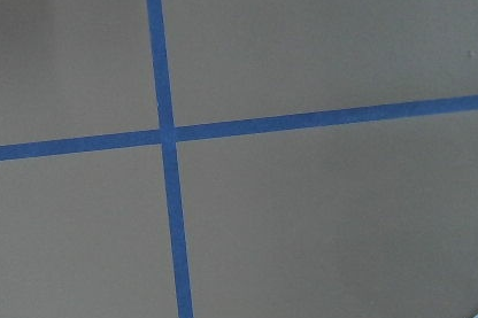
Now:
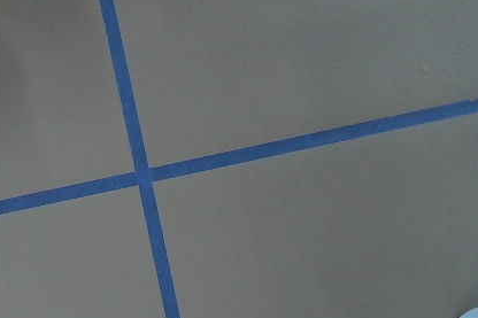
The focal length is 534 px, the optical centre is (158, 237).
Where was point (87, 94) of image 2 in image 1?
[117, 42]
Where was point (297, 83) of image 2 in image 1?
[338, 53]
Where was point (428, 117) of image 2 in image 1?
[469, 104]
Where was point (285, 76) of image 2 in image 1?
[327, 45]
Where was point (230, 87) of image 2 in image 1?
[268, 51]
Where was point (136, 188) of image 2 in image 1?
[158, 147]
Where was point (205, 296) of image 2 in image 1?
[217, 266]
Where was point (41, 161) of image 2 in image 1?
[62, 107]
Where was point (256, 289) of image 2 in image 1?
[271, 265]
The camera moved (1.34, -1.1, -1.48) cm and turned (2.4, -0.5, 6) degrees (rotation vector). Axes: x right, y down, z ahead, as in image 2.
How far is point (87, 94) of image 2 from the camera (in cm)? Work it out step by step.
In image 1: (117, 42)
Lens distortion: small
Corrected for the turn = (117, 42) rotated by (-2.4, 0.5, -6) degrees = (104, 72)
Shift in y = 72 - 94 = -22 px
Pixels from centre = 72 - 237 = -165 px
Depth = (focal length * move down - pixels from centre * move ahead) / shift = (534 * (-1.1) - (-165) * (-1.48)) / (-22) = (-587.4 - 244.2) / (-22) = -831.6 / (-22) = 37.8 cm
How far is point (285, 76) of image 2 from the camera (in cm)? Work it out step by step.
In image 1: (327, 45)
Lens distortion: small
Corrected for the turn = (327, 45) rotated by (-2.4, 0.5, -6) degrees = (310, 53)
Shift in x = 310 - 285 = 25 px
Pixels from centre = 310 - 158 = 152 px
Depth = (focal length * move right - pixels from centre * move ahead) / shift = (534 * 1.34 - 152 * (-1.48)) / 25 = (715.56 - (-224.96)) / 25 = 940.52 / 25 = 37.6 cm
